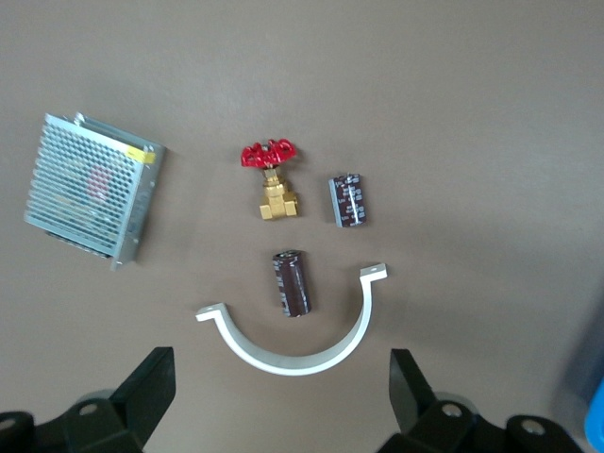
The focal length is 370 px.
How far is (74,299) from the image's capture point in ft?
1.357

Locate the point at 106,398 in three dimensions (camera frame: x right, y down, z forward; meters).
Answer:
(-0.061, 0.052, 0.111)

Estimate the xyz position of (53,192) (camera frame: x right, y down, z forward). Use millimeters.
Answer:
(-248, -38, 357)

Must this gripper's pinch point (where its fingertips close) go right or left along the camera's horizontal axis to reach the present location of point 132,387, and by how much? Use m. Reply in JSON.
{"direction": "left", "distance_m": 0.046}

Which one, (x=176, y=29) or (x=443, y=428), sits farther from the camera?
(x=176, y=29)

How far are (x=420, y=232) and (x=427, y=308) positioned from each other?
0.264ft

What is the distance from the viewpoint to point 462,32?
32.7 centimetres

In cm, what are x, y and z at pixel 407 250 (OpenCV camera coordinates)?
(10.3, 2.0, 36.9)

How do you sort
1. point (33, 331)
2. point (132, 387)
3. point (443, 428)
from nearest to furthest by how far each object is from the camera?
point (443, 428)
point (132, 387)
point (33, 331)

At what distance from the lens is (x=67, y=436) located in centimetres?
9.4

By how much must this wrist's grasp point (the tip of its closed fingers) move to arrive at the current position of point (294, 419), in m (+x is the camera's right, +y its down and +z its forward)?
(-0.001, 0.154, 0.253)

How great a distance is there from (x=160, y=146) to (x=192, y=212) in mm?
73

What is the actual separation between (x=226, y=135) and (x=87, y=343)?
292 millimetres

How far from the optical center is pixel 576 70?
0.324m

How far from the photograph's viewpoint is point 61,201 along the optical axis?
0.358 m

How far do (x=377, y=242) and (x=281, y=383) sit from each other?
0.193m

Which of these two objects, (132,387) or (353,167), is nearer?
(132,387)

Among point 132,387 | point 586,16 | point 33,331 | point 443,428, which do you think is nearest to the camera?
point 443,428

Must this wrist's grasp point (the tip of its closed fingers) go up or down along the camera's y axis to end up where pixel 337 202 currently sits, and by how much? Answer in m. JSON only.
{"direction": "up", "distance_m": 0.088}

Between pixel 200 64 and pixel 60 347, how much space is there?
0.360 m

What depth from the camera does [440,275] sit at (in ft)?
1.215

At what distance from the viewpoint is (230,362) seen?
0.411 metres

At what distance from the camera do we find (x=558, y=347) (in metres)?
0.373

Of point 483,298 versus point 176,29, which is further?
point 483,298

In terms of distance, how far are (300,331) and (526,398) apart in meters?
0.251

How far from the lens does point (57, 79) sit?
1.207ft

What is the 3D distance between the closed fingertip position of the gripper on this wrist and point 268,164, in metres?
0.214
